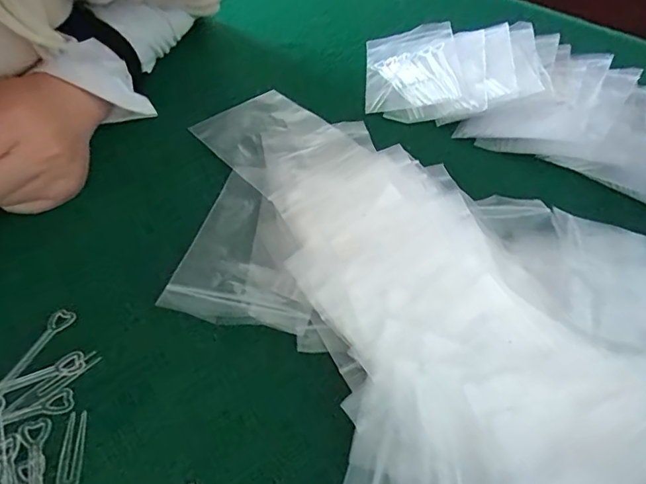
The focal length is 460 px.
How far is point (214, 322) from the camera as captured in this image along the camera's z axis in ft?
0.806

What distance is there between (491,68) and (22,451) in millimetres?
396

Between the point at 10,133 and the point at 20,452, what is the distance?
0.158 metres

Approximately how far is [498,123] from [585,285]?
15.1cm

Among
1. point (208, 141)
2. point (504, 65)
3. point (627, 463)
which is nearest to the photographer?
point (627, 463)

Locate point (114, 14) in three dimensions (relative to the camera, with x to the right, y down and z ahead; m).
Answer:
(-0.160, -0.175, 0.351)

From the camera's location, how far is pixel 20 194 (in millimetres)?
255

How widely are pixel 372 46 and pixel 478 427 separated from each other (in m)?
0.373

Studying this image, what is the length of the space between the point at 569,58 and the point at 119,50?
0.371 m

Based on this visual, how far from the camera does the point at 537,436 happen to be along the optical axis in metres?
0.192

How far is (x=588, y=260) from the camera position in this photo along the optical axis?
263 mm

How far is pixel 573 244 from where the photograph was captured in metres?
0.269

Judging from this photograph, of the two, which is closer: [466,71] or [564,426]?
[564,426]

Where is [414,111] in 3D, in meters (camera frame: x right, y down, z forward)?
(0.075, -0.108, 0.377)

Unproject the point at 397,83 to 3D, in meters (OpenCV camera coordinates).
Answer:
(0.065, -0.138, 0.397)

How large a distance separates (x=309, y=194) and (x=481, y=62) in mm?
210

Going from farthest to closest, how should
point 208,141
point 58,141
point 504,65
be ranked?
point 504,65, point 208,141, point 58,141

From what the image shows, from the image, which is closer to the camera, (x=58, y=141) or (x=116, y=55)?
(x=58, y=141)

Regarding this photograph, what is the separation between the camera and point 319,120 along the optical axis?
1.138 ft

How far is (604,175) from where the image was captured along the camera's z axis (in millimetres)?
325

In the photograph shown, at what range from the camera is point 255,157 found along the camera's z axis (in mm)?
327

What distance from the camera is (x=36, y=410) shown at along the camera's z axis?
0.205 m

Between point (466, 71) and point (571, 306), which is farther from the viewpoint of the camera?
point (466, 71)
